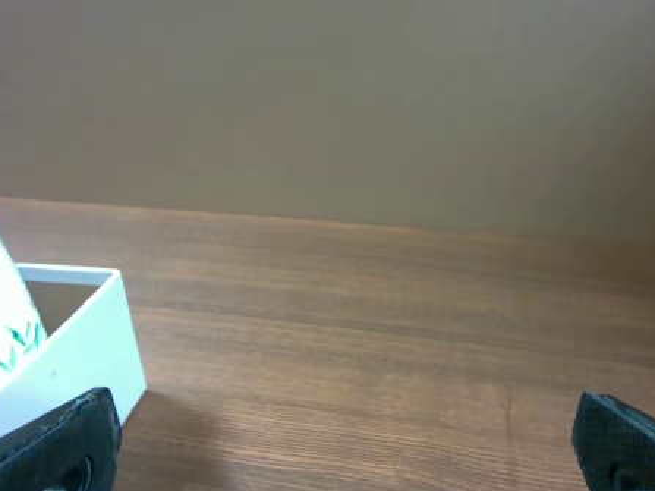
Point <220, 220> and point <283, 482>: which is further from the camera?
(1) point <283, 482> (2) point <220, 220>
2
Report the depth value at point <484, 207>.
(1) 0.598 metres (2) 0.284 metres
1
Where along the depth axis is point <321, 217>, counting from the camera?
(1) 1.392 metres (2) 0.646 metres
2
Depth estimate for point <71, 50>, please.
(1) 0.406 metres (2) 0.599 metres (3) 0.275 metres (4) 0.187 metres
2
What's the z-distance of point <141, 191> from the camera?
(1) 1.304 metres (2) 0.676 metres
2
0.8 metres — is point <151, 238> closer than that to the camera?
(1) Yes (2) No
1
